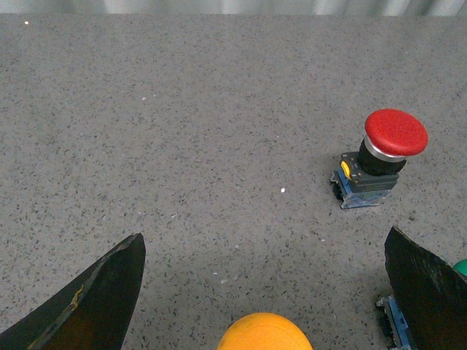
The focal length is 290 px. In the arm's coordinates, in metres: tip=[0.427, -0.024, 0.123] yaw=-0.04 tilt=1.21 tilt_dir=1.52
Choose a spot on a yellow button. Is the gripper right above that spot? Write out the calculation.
Yellow button: at (263, 331)
Going straight down, the gripper lands at: (238, 317)
Offset right in the picture ≈ 0.004 m
Offset up in the picture ≈ -0.023 m
Picture right, in the arm's axes = (cos(yaw), sin(yaw)) = (cos(-0.04), sin(-0.04)) = (0.999, -0.040)
Picture up, in the arm's axes = (-sin(yaw), cos(yaw)) = (0.040, 0.999)
Move = offset right × picture right + offset up × picture up = 0.004 × (0.999, -0.040) + (-0.023) × (0.040, 0.999) = (0.003, -0.023) m
New position = tip + move = (0.427, -0.024) + (0.003, -0.023) = (0.430, -0.047) m
Distance to move = √(0.003² + (-0.023)²) = 0.023 m
Lined up (within 0.02 m)? 0.023 ≥ 0.02, so no
